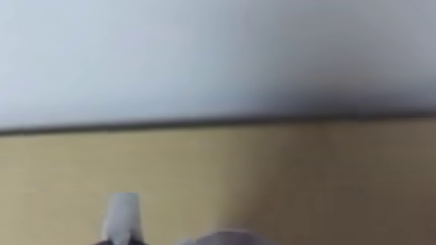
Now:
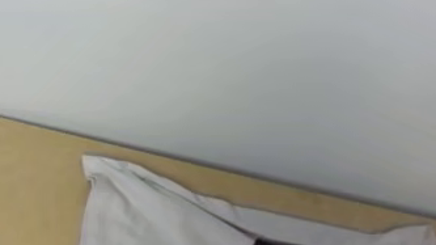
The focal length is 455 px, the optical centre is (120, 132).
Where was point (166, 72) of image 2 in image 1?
[44, 35]
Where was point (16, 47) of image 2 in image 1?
out of view
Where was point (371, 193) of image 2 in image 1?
[401, 101]
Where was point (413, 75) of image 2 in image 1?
out of view
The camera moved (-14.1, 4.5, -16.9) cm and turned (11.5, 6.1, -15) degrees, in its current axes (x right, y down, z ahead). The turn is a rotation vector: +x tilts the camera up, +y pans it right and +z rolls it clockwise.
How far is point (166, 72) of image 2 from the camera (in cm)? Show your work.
Match in image 1: (44, 35)
Lens distortion: small
Without the rotation = (44, 35) rotated by (-11.5, -6.1, 15) degrees = (12, 103)
Shift in x = 12 − 166 = -154 px
Pixels from centre = 12 − 120 = -108 px
Depth = (focal length × move right − pixels from centre × move ahead) / shift = (455 × (-14.1) − (-108) × (-16.9)) / (-154) = (-6415.5 − 1825.2) / (-154) = -8240.7 / (-154) = 53.5 cm
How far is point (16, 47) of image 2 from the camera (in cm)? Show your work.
Match in image 1: out of view, so can't triangulate
Depth by eye ≈ 51.4 cm
